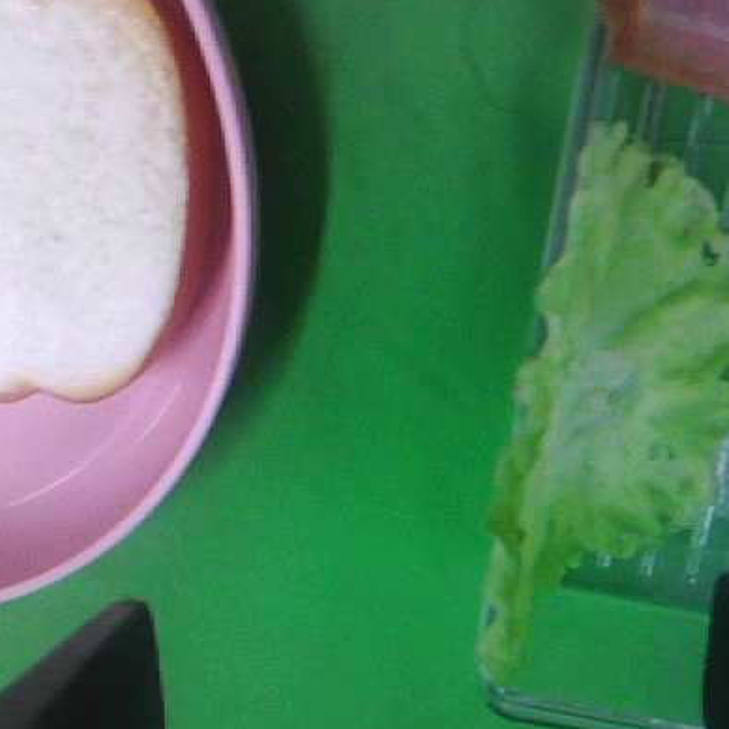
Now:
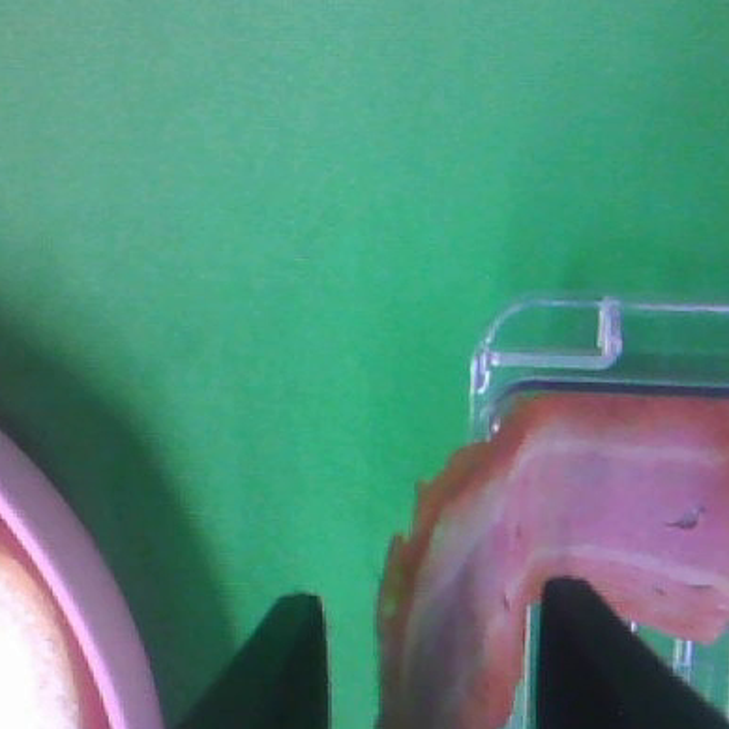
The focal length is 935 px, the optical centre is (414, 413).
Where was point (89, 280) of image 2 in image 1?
out of view
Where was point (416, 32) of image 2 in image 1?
out of view
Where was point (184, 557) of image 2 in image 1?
[285, 47]
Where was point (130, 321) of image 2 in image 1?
out of view
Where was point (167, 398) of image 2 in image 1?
out of view
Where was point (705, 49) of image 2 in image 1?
out of view
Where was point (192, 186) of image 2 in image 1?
out of view
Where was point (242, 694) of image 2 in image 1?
on the gripper
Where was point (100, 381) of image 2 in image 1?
out of view
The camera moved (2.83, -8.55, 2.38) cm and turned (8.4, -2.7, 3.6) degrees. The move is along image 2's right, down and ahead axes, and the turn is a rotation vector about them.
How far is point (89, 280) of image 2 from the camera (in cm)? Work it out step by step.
Same point in image 1: out of view, so can't triangulate
Estimated depth ≈ 20.9 cm
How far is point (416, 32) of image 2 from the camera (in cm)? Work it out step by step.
Same point in image 1: out of view, so can't triangulate
Estimated depth ≈ 18.8 cm
